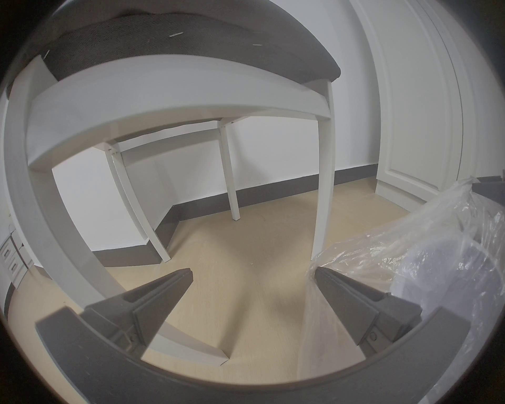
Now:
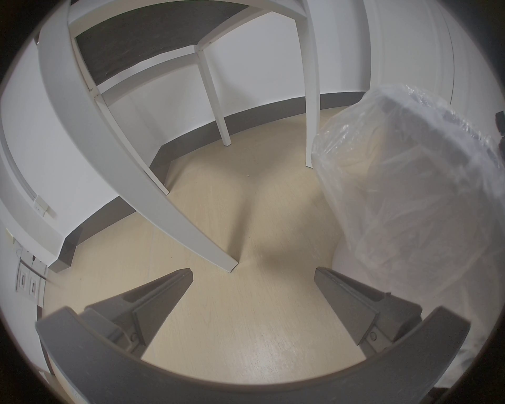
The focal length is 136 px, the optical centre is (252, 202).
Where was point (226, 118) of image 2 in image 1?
[237, 192]
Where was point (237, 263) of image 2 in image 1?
[227, 359]
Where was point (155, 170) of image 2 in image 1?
[162, 228]
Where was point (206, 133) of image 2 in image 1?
[217, 202]
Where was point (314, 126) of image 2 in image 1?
[323, 227]
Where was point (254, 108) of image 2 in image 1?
[266, 184]
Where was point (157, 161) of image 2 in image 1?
[167, 219]
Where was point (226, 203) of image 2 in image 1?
[226, 291]
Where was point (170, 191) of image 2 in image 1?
[171, 258]
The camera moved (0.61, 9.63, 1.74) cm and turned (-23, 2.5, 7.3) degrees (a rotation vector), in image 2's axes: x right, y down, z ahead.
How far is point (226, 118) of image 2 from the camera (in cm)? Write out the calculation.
Match in image 1: (237, 192)
Lens distortion: too large to triangulate
Estimated depth ≈ 56.9 cm
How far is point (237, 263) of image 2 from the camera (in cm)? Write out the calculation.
Match in image 1: (227, 359)
Lens distortion: too large to triangulate
Estimated depth ≈ 23.9 cm
